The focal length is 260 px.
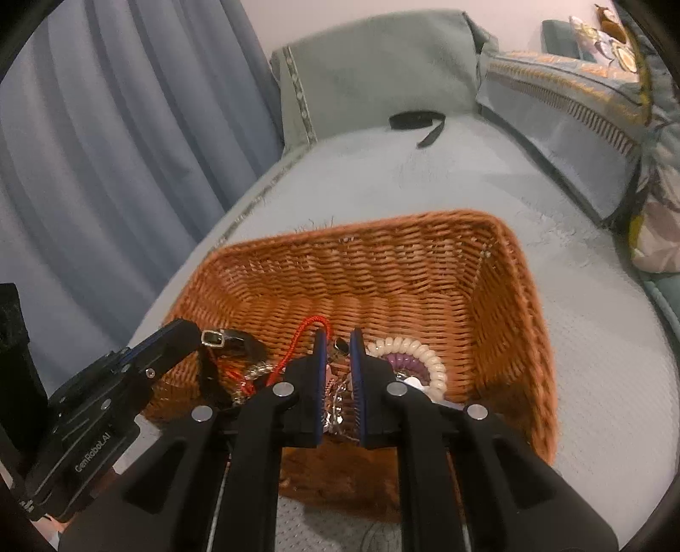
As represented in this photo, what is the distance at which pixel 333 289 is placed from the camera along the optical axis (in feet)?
0.778

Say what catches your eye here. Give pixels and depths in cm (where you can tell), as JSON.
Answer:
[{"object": "buckle", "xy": [212, 339], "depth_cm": 17.8}, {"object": "orange wicker basket", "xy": [383, 263], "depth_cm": 21.2}, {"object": "black band", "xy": [419, 121]}, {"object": "cream spiral hair tie", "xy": [429, 361]}, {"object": "red cord", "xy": [293, 345]}, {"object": "small dark-stoned ring", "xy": [340, 346]}]

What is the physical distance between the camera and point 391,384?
0.080 metres

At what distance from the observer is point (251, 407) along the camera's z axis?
69mm

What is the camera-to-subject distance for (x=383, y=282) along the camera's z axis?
8.58 inches

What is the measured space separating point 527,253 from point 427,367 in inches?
7.07

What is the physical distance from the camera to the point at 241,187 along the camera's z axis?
75.2 cm

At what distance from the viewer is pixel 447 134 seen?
1.784 feet

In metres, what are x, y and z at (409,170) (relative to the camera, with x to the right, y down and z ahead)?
(0.124, -0.186, 0.425)

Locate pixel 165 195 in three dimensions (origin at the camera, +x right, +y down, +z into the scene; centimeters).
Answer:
(-43.2, -19.9, 52.3)

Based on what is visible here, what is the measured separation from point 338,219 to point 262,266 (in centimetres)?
15.1

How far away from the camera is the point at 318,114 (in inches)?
33.21

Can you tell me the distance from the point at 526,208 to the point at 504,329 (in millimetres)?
234

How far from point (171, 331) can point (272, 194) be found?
49.2cm

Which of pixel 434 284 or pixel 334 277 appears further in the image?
pixel 334 277

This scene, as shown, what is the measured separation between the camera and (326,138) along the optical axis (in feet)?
2.898

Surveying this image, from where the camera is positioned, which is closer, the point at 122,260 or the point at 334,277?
the point at 334,277

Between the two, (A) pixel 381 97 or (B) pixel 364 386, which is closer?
(B) pixel 364 386
